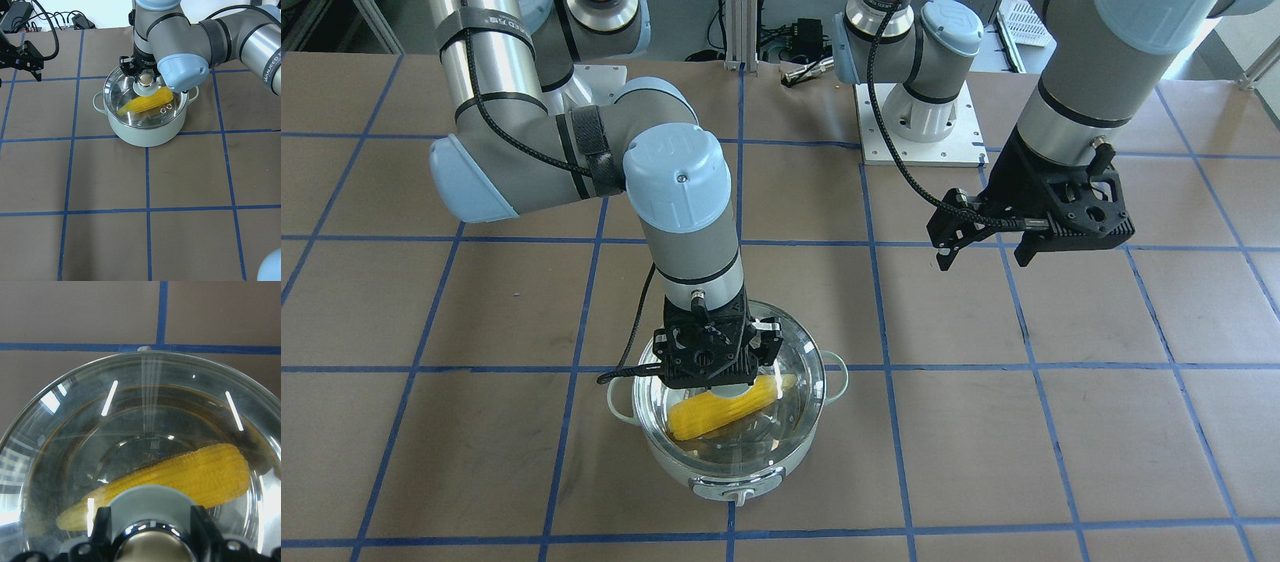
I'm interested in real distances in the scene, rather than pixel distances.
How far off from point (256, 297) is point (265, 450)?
8.02 inches

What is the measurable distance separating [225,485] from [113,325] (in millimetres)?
228

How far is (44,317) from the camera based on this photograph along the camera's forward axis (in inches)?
13.45

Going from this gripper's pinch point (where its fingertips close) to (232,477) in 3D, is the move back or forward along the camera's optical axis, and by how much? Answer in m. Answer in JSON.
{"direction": "forward", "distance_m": 0.067}

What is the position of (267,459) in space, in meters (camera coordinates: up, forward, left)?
(-0.031, 0.224, -0.103)

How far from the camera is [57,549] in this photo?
0.23 metres

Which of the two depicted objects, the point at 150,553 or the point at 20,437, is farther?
the point at 20,437

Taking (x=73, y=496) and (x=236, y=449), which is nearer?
(x=236, y=449)

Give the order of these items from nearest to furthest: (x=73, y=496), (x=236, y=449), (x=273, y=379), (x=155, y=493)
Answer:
1. (x=155, y=493)
2. (x=236, y=449)
3. (x=73, y=496)
4. (x=273, y=379)

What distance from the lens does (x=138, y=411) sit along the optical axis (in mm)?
261

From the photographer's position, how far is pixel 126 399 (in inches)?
9.78

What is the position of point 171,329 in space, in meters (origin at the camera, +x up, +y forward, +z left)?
(0.112, 0.330, -0.037)

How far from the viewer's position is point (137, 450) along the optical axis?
11.16 inches

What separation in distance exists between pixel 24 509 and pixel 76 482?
0.190ft

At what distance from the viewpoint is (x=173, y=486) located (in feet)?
0.75

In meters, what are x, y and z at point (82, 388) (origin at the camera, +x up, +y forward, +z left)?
(0.027, 0.217, 0.047)

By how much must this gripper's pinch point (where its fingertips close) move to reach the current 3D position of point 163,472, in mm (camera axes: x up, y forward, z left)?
(15, 78, -14)

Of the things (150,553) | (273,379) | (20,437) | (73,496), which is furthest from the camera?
(273,379)

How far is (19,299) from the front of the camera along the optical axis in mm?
345

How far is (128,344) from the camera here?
33.3cm

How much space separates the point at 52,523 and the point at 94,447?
78mm

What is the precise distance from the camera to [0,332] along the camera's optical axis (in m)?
0.34

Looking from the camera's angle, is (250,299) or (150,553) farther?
(250,299)

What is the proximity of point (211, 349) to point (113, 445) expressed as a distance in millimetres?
165

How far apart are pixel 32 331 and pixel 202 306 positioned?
215 millimetres

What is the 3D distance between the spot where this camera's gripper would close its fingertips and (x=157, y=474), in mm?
80

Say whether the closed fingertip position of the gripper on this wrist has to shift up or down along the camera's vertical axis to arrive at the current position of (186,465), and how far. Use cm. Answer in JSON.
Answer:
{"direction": "up", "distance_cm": 2.1}
